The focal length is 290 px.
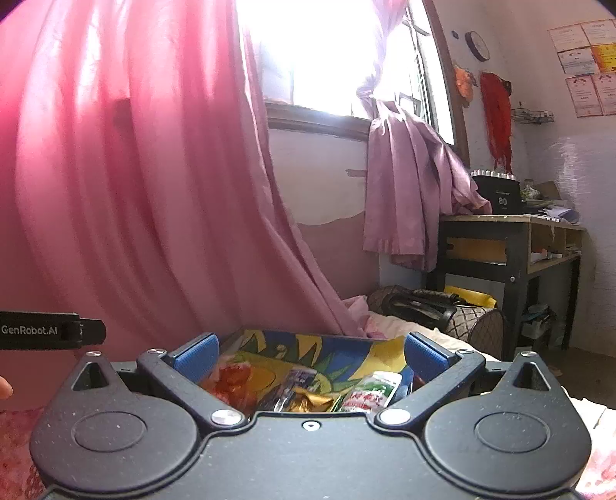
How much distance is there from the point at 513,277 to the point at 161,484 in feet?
2.723

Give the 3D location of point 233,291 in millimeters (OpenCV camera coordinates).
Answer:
(-165, 55, 591)

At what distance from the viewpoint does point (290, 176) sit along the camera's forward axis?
71.1 centimetres

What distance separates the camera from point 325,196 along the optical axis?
0.761 meters

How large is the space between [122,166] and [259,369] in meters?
0.508

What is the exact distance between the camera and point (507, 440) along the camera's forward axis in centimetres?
4.1

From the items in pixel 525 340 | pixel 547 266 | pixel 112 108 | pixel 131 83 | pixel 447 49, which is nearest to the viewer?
pixel 131 83

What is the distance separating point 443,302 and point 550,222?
487 mm

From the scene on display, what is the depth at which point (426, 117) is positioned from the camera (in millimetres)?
1026

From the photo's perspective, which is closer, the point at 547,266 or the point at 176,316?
the point at 176,316

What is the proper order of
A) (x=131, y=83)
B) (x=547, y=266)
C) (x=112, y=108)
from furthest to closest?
(x=547, y=266) > (x=112, y=108) > (x=131, y=83)

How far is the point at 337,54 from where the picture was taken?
2.561 ft

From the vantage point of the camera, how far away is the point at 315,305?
54.5 cm

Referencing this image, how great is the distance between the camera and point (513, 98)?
4.222 feet

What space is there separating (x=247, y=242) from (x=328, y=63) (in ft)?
2.212

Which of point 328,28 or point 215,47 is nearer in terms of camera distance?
point 215,47

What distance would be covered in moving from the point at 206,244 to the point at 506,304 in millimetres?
766

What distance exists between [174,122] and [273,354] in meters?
0.497

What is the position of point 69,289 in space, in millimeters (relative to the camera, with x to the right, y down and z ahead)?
(-449, 45, 392)

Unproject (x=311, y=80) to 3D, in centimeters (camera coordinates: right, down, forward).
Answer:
(-0.1, -56.6, 75.3)

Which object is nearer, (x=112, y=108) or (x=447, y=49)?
(x=112, y=108)

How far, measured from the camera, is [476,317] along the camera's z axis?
523mm

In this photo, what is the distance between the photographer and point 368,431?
0.052 metres
